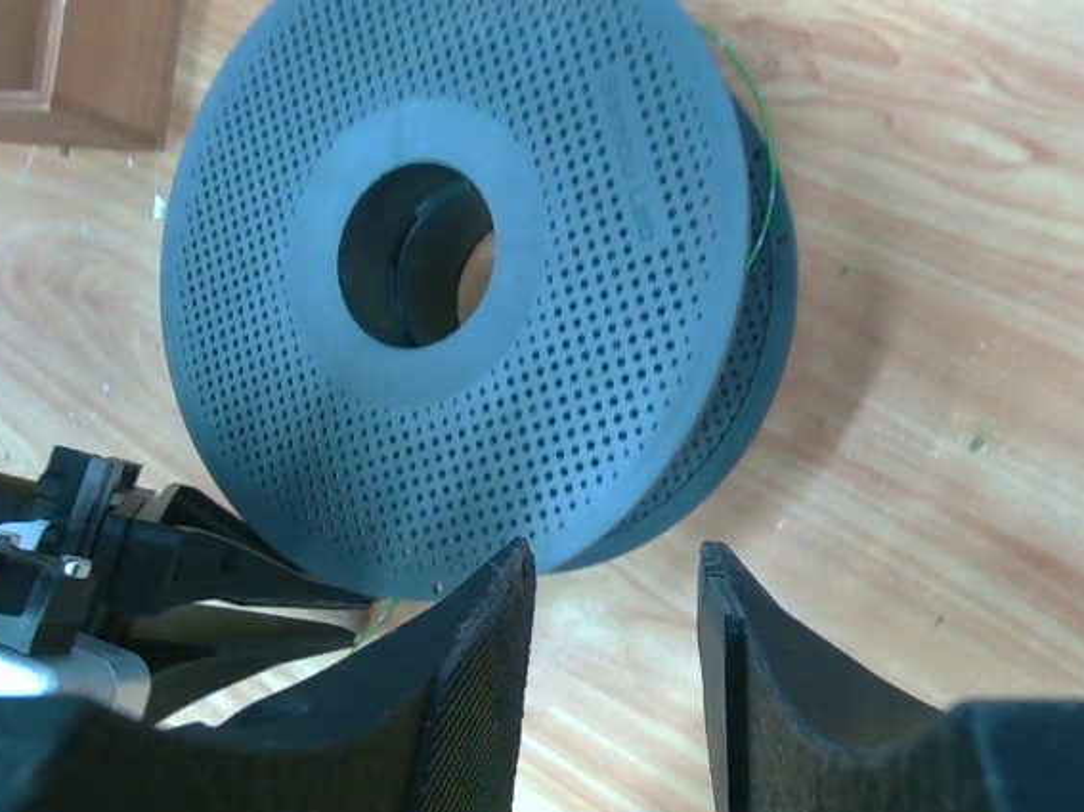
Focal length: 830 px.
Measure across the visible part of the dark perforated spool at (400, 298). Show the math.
Real span ~ 20.5 cm
Endpoints: (163, 298), (792, 298)
Span in pixels = 792 - 163 = 629 px
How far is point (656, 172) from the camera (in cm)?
20.9
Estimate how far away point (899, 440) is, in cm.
25.2
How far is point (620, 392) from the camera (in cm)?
21.3
